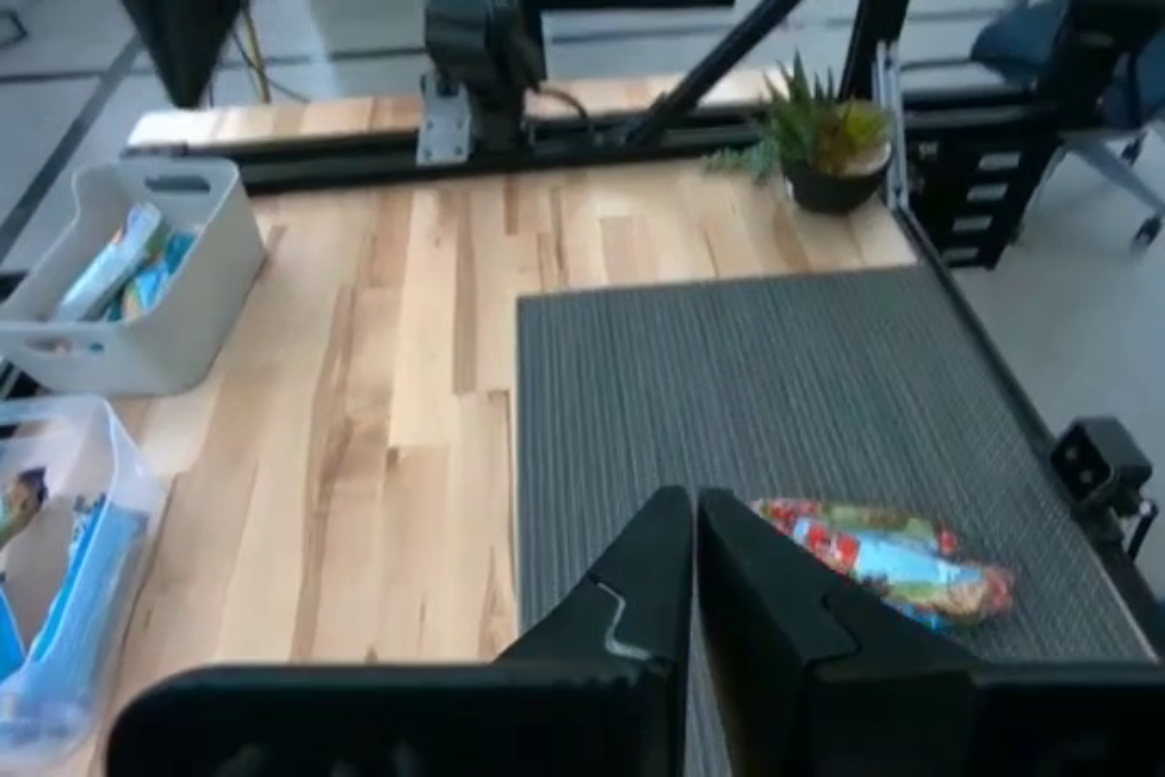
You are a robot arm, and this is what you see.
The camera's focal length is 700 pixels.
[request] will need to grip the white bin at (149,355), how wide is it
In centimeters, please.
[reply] about 22.0 cm
